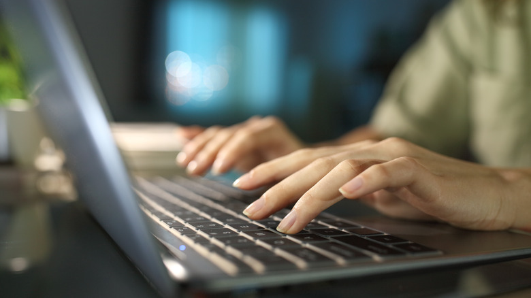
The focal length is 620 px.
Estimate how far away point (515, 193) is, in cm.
39.9
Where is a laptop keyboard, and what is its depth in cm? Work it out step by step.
Position in the image: (261, 239)
Edge pixels: (141, 206), (440, 252)
Size in the image = √((440 - 141)² + (252 - 206)²) = 303 px
Physical size ≈ 16.7 cm
Distance from the camera = focal length × physical size / size in the image = 620 × 16.7 / 303 = 34.2 cm
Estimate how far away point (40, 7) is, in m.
0.308
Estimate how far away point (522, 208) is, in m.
0.399
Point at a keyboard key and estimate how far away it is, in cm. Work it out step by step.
Position in the image: (369, 245)
Edge pixels: (333, 237), (403, 254)
Size in the image = √((403 - 333)² + (254 - 237)²) = 72 px
Physical size ≈ 3.8 cm
Distance from the camera = focal length × physical size / size in the image = 620 × 3.8 / 72 = 32.7 cm
